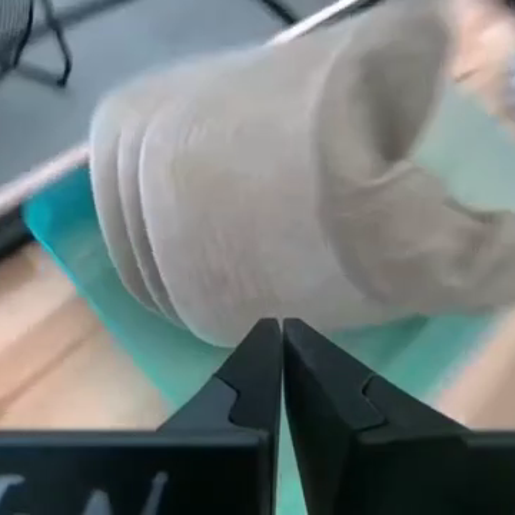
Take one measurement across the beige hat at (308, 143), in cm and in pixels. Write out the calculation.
True size ≈ 12.5 cm
Edge pixels: (279, 45), (363, 325)
Apparent size = √((363 − 279)² + (325 − 45)²) = 292 px
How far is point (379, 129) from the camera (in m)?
0.192
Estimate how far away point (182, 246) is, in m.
0.183
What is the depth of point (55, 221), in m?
0.240
